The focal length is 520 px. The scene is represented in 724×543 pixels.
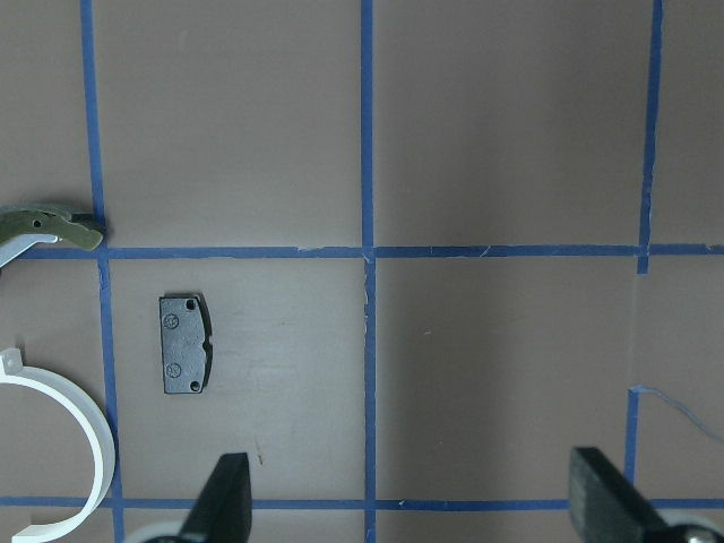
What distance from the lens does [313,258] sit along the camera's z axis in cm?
46.8

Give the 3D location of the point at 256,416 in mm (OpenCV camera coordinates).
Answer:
(-101, 133, 487)

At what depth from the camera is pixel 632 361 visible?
1.556ft

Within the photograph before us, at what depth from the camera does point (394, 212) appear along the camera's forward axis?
462mm

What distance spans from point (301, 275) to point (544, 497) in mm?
307

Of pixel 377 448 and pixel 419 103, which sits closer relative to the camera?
pixel 419 103

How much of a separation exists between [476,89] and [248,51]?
19.8 centimetres

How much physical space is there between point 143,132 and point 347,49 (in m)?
0.19

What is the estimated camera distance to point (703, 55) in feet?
1.45

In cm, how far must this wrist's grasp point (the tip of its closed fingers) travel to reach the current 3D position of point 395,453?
34.7

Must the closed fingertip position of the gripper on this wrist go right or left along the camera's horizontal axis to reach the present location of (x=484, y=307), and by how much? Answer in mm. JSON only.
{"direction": "right", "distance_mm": 95}

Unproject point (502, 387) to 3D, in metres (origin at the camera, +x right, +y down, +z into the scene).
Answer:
(0.126, 0.104, 0.479)

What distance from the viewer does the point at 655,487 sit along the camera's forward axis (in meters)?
0.49

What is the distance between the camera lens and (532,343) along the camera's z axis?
474 mm

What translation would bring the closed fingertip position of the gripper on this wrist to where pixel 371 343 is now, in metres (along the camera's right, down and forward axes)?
(-0.006, 0.006, 0.317)

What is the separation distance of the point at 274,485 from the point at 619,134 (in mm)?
444

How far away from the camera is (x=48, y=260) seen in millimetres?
472

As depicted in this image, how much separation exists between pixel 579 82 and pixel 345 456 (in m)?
0.39

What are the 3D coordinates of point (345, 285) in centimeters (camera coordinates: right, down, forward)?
(-1.7, 1.1, 47.1)

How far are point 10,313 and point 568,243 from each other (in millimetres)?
508

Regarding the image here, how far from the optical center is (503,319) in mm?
472

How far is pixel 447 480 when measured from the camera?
49.1 centimetres

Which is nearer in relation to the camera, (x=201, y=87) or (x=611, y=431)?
(x=201, y=87)

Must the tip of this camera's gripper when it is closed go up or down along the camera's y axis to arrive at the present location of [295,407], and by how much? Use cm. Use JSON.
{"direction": "down", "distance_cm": 6.7}
